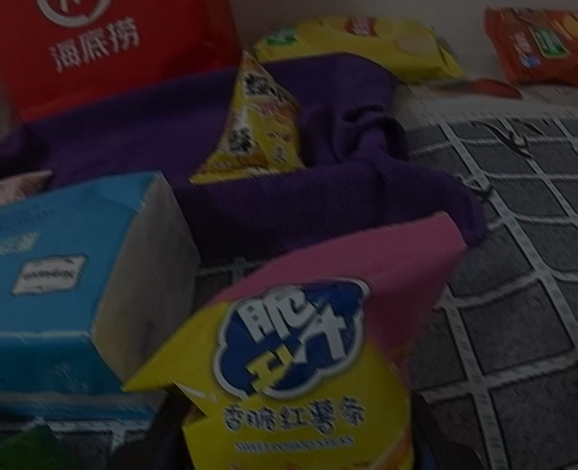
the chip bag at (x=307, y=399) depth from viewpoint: 8.4 centimetres
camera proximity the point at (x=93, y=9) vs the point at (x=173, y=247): The point at (x=173, y=247)
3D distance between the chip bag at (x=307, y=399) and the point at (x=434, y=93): 30.9 centimetres
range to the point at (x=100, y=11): 32.1 centimetres
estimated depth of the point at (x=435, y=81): 35.4 centimetres
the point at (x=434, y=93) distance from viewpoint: 33.0 centimetres
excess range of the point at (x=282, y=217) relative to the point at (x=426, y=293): 8.1 centimetres
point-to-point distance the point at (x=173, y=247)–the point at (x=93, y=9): 28.5 centimetres
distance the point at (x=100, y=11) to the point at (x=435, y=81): 29.7 centimetres
